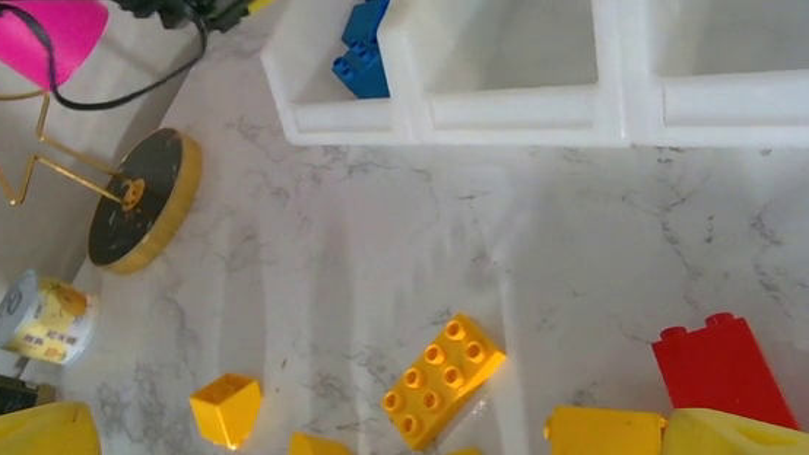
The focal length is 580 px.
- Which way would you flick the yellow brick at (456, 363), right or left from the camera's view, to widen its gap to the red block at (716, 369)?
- Left.
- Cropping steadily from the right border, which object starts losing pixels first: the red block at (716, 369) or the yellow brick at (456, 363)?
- The red block.
